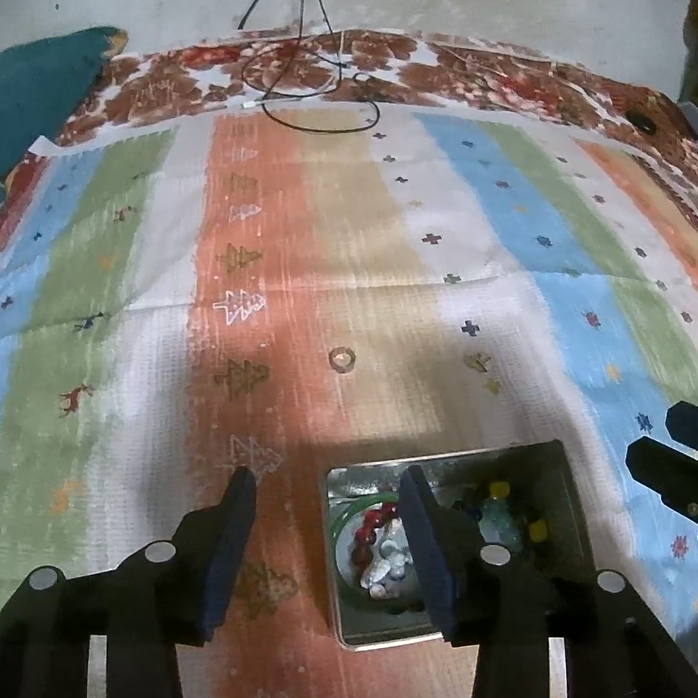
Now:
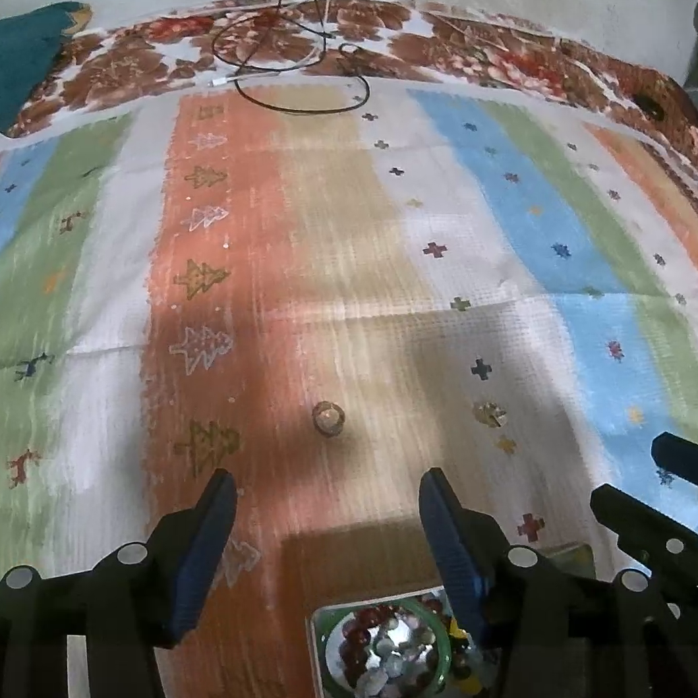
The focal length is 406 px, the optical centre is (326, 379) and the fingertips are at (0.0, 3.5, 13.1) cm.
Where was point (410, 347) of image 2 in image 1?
[409, 310]
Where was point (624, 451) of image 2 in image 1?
[602, 398]
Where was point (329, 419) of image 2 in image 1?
[343, 361]
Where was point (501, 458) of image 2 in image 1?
[489, 396]
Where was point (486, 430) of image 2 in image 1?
[475, 374]
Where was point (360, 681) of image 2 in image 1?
[366, 571]
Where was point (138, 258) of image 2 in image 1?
[185, 242]
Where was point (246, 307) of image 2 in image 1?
[275, 278]
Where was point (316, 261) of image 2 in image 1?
[333, 247]
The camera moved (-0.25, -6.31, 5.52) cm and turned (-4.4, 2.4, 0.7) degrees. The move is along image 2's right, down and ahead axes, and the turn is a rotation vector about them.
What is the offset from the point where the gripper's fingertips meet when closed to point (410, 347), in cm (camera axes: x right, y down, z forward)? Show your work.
Match in image 1: (409, 310)
Lens distortion: small
Corrected for the turn = (409, 310) rotated by (4.4, -2.4, -0.7) degrees = (392, 277)
Parallax in y = 277 - 347 = -70 px
Pixels from centre = 277 - 379 = -102 px
Depth = (focal length · move down - pixels from centre · move ahead) / parallax = (406 · (-6.31) - (-102) · 5.52) / (-70) = (-2561.86 - (-563.04)) / (-70) = -1998.82 / (-70) = 28.6 cm
Right of the camera = (x - centre x) · depth / focal length = (410 - 326) · 28.6 / 406 = 5.9 cm
Down from the camera = (y - centre y) · depth / focal length = (347 - 379) · 28.6 / 406 = -2.3 cm
Offset = (right, down, depth) - fingertips = (5.9, -2.3, 28.6) - (0.0, 3.5, 13.1) = (5.9, -5.8, 15.5) cm
Between the fingers? no
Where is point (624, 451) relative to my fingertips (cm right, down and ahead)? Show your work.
Match in image 1: (602, 398)
Lens distortion: too large to triangulate
Estimated depth ≈ 24.7 cm
Right of the camera ≈ 22.9 cm
Down from the camera ≈ 5.5 cm
Offset = (right, down, depth) - fingertips = (22.9, 5.5, 24.7) - (0.0, 3.5, 13.1) = (22.9, 2.0, 11.6) cm
Between the fingers? no
